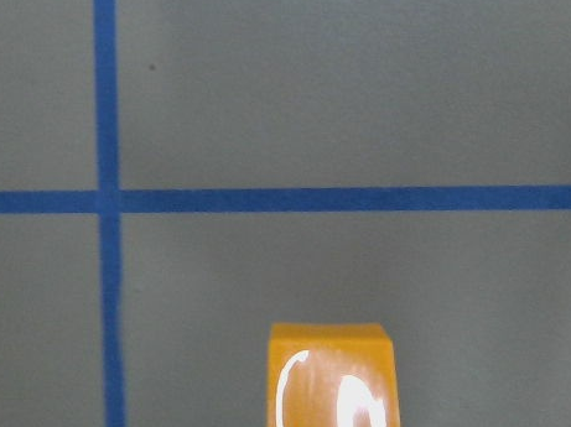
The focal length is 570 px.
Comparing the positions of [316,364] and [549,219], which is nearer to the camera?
[316,364]

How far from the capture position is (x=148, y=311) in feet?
0.82

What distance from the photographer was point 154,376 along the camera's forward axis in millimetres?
252

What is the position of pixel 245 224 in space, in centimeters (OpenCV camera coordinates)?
(-1.7, 0.5, 24.3)

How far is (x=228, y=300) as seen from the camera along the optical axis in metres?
0.25

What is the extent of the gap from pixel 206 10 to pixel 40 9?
0.243 ft

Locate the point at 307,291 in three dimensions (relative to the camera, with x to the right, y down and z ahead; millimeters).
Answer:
(9, 33, 242)

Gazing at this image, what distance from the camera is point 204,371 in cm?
24.9

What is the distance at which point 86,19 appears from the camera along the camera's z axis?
24.4cm

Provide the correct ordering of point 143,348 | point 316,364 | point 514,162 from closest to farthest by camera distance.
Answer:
point 316,364
point 514,162
point 143,348

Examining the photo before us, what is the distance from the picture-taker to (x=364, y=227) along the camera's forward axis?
238 mm

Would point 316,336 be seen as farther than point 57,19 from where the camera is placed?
No

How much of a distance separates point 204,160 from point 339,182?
0.06 meters

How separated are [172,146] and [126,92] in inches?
1.21

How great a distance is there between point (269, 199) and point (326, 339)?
10.4 centimetres

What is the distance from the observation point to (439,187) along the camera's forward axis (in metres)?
0.23

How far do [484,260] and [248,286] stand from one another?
0.322 ft

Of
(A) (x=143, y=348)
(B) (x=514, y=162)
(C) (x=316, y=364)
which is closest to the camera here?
(C) (x=316, y=364)

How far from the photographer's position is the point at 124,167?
0.807 feet

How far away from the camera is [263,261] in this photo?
243mm

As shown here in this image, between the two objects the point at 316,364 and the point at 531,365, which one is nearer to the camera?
the point at 316,364

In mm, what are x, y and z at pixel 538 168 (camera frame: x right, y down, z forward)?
(101, -18, 229)

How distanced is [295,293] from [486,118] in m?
0.11
